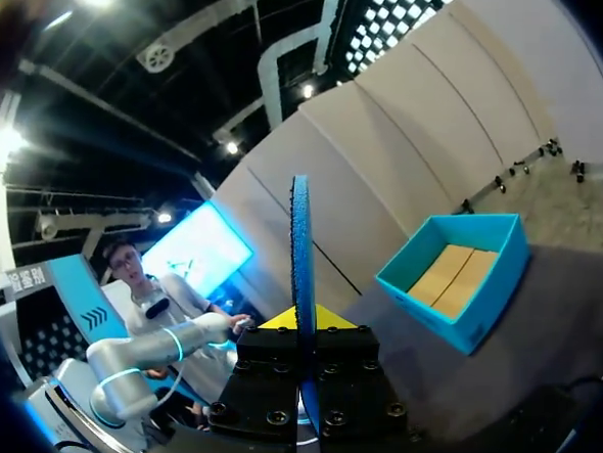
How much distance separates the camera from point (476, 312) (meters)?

about 0.3 m

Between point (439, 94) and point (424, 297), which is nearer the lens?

point (424, 297)

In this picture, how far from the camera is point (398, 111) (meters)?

about 1.8 m

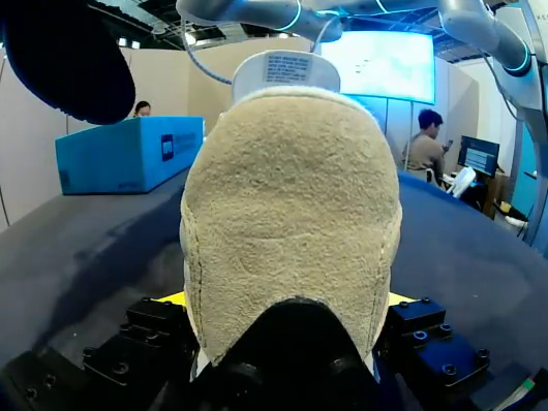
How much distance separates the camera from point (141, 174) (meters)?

about 0.3 m

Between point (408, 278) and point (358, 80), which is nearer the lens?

point (408, 278)

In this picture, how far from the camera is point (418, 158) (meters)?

about 1.5 m

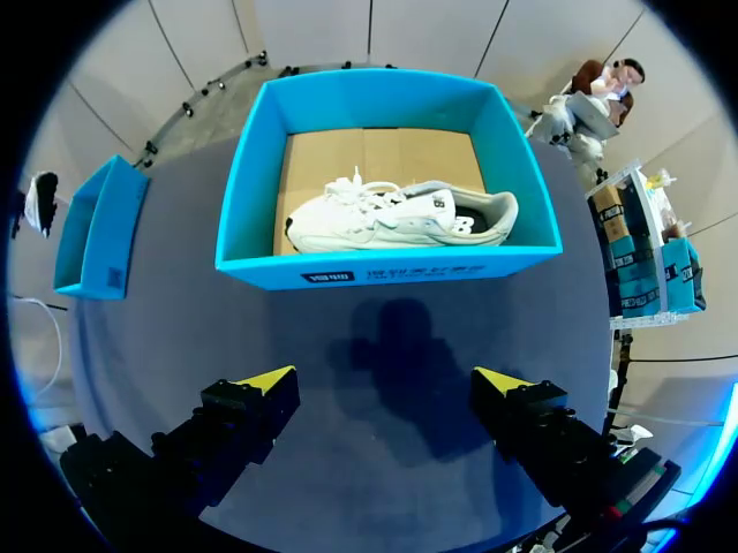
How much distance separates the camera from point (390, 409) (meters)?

about 0.3 m

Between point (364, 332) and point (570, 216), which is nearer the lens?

point (364, 332)

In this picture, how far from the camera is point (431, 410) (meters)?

about 0.3 m

